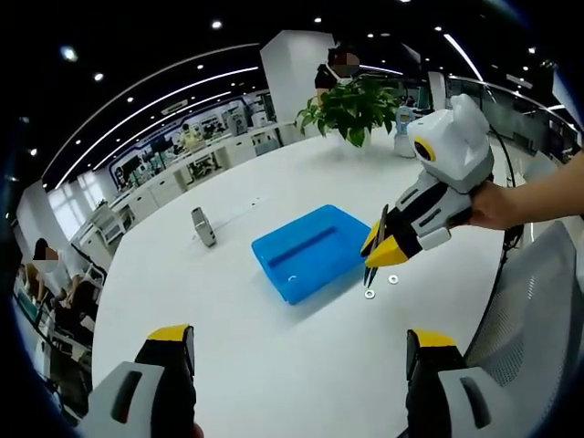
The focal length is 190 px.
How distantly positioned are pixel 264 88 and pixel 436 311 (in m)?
5.893

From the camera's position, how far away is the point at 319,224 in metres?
0.363

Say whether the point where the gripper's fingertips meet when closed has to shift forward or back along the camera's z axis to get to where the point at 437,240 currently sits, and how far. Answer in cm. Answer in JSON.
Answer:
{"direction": "forward", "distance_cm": 3.0}

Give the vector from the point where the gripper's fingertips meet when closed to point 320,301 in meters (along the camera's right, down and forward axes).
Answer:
(0.024, 0.038, 0.149)

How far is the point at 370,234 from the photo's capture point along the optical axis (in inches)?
8.53

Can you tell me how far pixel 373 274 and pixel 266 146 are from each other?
3824 mm

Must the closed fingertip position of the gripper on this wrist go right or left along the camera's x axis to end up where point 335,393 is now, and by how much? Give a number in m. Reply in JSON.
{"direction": "right", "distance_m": 0.034}

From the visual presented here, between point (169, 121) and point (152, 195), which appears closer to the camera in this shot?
point (152, 195)

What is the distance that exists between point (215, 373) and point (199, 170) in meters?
4.869

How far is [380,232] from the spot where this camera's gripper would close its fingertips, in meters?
0.132

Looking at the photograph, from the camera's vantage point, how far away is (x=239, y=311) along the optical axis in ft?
0.907

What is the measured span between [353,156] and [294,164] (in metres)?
0.242

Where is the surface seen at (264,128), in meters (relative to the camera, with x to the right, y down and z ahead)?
(-0.566, -1.606, 2.545)

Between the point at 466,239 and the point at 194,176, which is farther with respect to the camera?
the point at 194,176

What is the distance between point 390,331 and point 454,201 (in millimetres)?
171

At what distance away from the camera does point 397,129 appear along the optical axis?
0.587m

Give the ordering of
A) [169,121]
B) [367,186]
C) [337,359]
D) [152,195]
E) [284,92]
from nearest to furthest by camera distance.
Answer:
[337,359] < [367,186] < [152,195] < [284,92] < [169,121]

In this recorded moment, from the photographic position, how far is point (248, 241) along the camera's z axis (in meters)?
0.413

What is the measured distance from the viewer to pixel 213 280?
13.42 inches

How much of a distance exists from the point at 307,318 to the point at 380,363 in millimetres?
116

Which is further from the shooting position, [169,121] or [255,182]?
[169,121]

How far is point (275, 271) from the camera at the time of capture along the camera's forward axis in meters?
0.322

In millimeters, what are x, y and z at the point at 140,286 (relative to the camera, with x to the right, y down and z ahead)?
(-431, 140, 368)

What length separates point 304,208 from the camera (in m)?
0.468

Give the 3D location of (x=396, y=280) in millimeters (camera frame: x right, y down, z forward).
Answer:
(142, 69, 259)

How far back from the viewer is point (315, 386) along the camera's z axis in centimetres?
17.2

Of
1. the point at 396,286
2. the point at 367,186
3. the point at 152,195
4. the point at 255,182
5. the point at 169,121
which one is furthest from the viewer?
the point at 169,121
